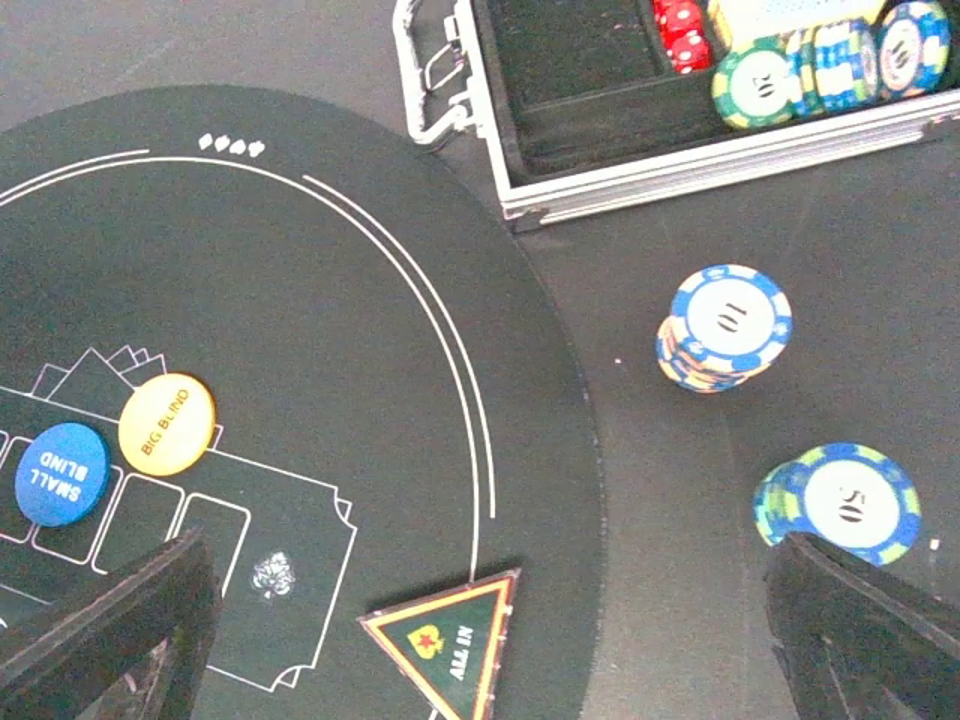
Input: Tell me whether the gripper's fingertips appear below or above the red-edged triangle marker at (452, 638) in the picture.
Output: The gripper's fingertips appear above the red-edged triangle marker at (452, 638) in the picture.
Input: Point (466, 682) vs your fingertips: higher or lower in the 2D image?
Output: In the 2D image, point (466, 682) appears lower than the fingertips.
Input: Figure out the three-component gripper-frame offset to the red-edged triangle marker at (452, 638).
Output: Using the gripper's own axes, the move from the fingertips to the red-edged triangle marker at (452, 638) is 0.013 meters to the left, 0.124 meters down and 0.086 meters forward.
